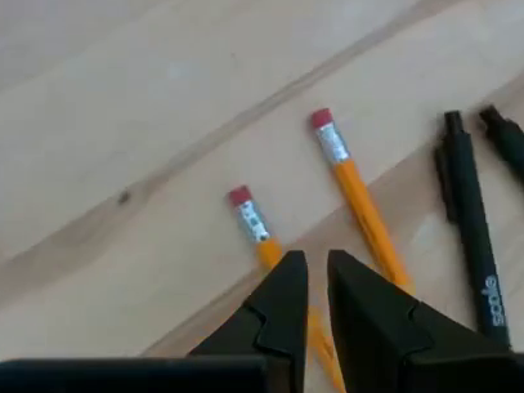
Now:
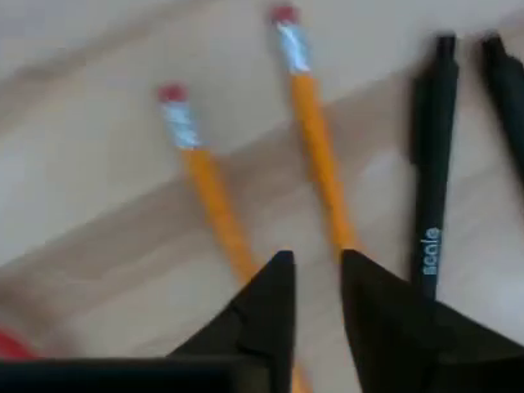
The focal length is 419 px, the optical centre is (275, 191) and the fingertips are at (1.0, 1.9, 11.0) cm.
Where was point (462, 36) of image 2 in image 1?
[464, 113]
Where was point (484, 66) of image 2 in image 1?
[487, 130]
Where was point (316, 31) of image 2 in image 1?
[348, 126]
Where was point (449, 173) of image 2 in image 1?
[487, 224]
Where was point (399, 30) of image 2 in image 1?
[413, 114]
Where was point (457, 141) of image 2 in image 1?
[485, 197]
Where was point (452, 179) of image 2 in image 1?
[491, 230]
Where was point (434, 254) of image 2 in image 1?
[497, 303]
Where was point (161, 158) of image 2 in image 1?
[238, 255]
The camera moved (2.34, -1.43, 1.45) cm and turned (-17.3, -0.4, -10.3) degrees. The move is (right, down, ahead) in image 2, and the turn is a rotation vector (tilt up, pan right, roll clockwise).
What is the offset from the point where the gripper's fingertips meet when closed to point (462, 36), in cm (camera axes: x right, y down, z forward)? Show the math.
Match in image 1: (464, 113)
Lens distortion: small
Corrected for the turn = (464, 113) rotated by (17.3, 0.4, 10.3) degrees = (510, 11)
Disparity in x = 510 - 462 = 48 px
Pixels from centre = 510 - 275 = 235 px
Depth = (focal length * move right - pixels from centre * move ahead) / disparity = (419 * 2.34 - 235 * 1.45) / 48 = (980.46 - 340.75) / 48 = 639.71 / 48 = 13.3 cm
Right of the camera = (x - centre x) * depth / focal length = (462 - 275) * 13.3 / 419 = 5.9 cm
Down from the camera = (y - centre y) * depth / focal length = (36 - 191) * 13.3 / 419 = -4.9 cm
Offset = (right, down, depth) - fingertips = (5.9, -4.9, 13.3) - (1.0, 1.9, 11.0) = (4.9, -6.8, 2.3) cm
Would the fingertips close on that exact spot? no
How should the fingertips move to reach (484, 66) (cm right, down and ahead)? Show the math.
Match in image 1: (487, 130)
Lens distortion: small
Corrected for the turn = (487, 130) rotated by (17.3, 0.4, 10.3) degrees = (528, 35)
Disparity in x = 528 - 484 = 44 px
Pixels from centre = 528 - 275 = 253 px
Depth = (focal length * move right - pixels from centre * move ahead) / disparity = (419 * 2.34 - 253 * 1.45) / 44 = (980.46 - 366.85) / 44 = 613.61 / 44 = 13.9 cm
Right of the camera = (x - centre x) * depth / focal length = (484 - 275) * 13.9 / 419 = 6.9 cm
Down from the camera = (y - centre y) * depth / focal length = (66 - 191) * 13.9 / 419 = -4.1 cm
Offset = (right, down, depth) - fingertips = (6.9, -4.1, 13.9) - (1.0, 1.9, 11.0) = (5.9, -6.0, 2.9) cm
Would the fingertips close on that exact spot? no
